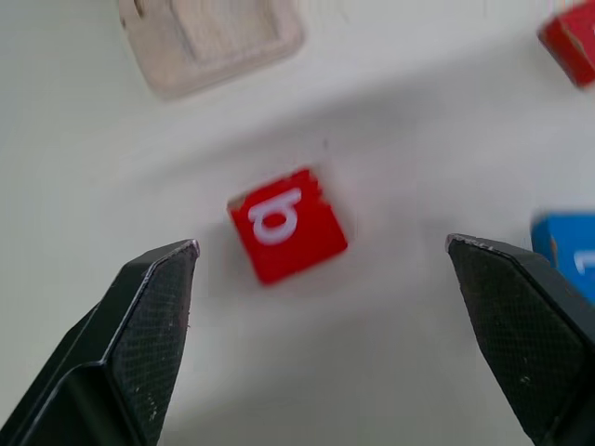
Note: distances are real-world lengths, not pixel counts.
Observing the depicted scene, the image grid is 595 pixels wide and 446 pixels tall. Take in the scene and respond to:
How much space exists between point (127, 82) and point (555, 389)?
0.502 ft

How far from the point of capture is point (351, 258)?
0.389 feet

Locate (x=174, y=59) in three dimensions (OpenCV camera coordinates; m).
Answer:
(-0.045, -0.062, 0.137)

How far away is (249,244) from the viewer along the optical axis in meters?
0.12

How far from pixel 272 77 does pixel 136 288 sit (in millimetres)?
100

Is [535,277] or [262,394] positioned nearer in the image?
[535,277]

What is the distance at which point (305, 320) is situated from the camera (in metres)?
0.11

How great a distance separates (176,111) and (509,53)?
13.1 cm

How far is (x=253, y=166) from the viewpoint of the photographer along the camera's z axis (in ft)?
0.42

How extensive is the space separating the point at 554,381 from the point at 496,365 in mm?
17

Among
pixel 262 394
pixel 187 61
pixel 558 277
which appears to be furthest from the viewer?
pixel 187 61

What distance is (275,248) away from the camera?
0.12m

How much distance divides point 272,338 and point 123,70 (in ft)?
0.37

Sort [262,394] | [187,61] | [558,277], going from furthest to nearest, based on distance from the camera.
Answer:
[187,61], [262,394], [558,277]

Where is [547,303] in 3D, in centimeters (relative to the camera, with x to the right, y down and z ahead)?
(4.5, 1.4, 6.4)

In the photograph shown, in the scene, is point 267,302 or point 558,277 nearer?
point 558,277

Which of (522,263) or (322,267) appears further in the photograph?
(322,267)

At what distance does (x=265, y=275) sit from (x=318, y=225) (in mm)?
23

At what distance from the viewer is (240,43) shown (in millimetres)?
140

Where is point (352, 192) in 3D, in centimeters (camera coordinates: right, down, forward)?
(2.1, -1.0, 12.7)

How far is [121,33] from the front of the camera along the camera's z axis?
13.9 cm

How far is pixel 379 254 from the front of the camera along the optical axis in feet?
0.39

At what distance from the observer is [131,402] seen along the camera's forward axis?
0.06m
